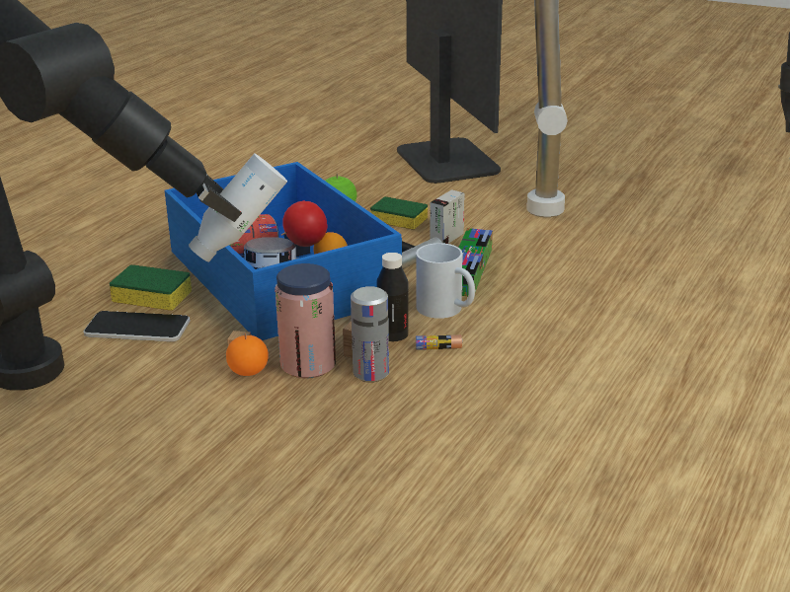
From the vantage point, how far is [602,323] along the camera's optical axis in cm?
178.2

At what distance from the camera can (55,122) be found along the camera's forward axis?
2.67 m

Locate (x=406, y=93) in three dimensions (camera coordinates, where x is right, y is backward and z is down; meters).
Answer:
(0.029, -2.837, -0.512)

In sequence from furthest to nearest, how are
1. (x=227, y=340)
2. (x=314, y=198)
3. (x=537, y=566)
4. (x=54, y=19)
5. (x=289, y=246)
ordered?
(x=54, y=19)
(x=314, y=198)
(x=289, y=246)
(x=227, y=340)
(x=537, y=566)

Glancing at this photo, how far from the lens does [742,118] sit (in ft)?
8.64

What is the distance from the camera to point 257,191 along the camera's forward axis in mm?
1236

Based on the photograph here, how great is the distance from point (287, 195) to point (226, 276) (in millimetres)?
349

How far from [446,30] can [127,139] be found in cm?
123.4

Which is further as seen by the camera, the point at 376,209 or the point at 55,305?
the point at 376,209

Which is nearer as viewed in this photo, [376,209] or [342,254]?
[342,254]

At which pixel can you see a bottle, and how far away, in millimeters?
(397, 295), 1702 millimeters

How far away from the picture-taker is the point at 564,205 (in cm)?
216.1

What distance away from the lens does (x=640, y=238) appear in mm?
2060

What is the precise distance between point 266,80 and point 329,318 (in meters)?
1.48

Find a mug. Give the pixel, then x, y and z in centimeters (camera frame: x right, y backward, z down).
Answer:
(441, 280), at (7.4, -177.1, -2.4)

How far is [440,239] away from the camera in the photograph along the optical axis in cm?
203.0

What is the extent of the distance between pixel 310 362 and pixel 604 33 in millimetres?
2047

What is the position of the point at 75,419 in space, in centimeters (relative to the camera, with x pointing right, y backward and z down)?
(-44.3, -155.9, 17.2)

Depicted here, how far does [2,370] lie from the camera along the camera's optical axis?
1613mm
